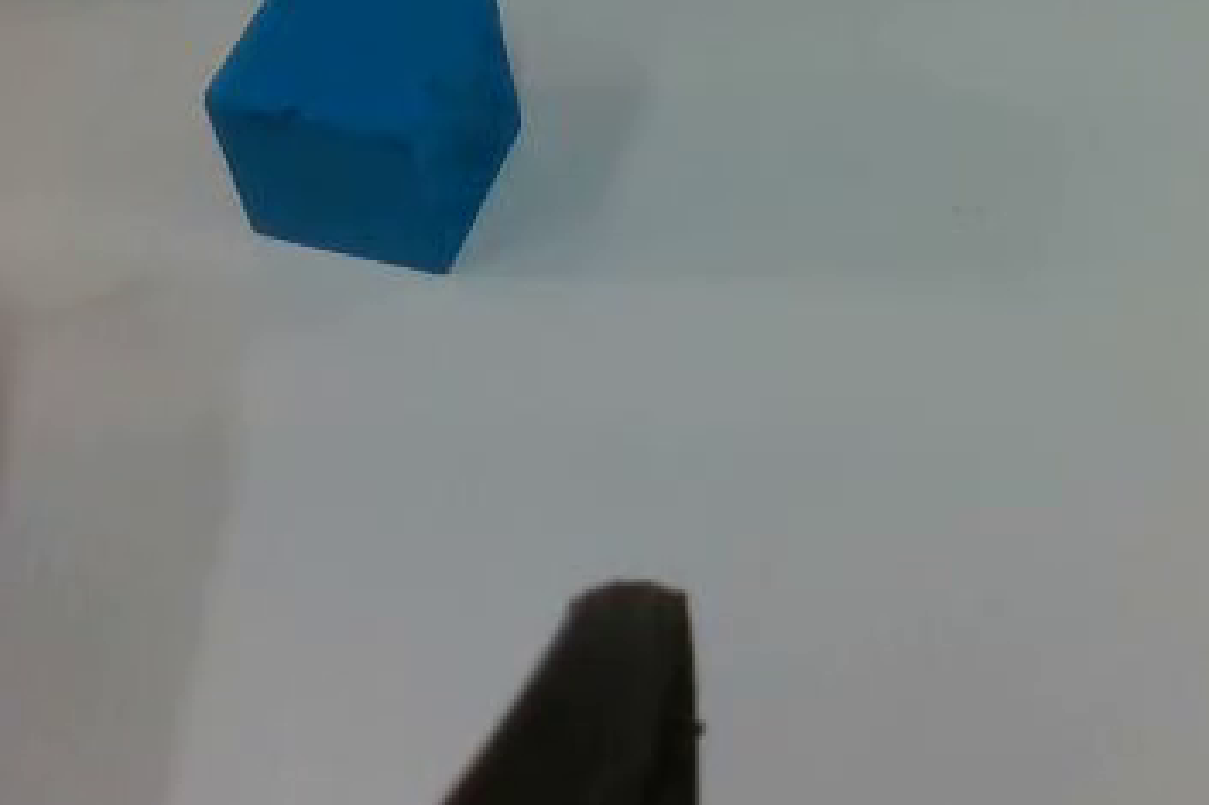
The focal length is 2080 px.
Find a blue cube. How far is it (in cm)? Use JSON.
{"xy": [368, 111], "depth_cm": 44.9}
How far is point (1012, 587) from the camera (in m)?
0.423
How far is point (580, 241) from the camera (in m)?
0.485
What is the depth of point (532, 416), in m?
0.454
